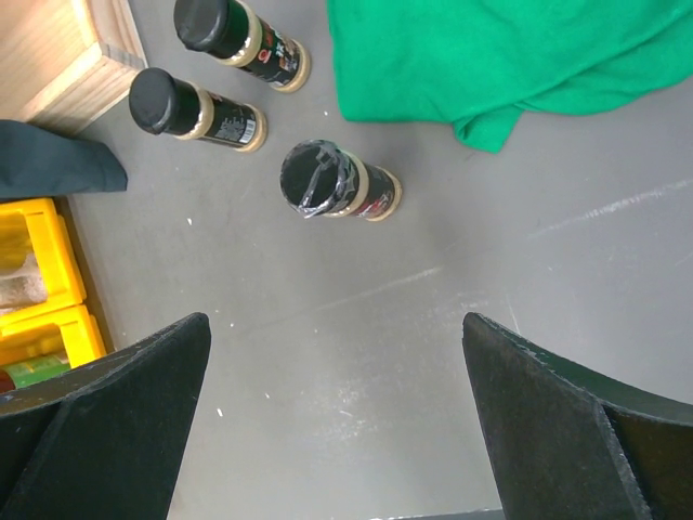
Width of the black-capped bottle at (x=167, y=105) please. Measure in cm. -> 3.5 cm
Which is closer to the camera if you compare the yellow tray at (x=68, y=329) and the green cloth? -> The green cloth
Measure longest side of the black-capped bottle at (x=167, y=105). Measure in cm. -> 10.7 cm
Let me know the depth of the dark bottle at (x=326, y=181). Measure in cm. -> 22.3 cm
Find the depth of the black-capped bottle at (x=167, y=105). Measure in cm. -> 26.6 cm
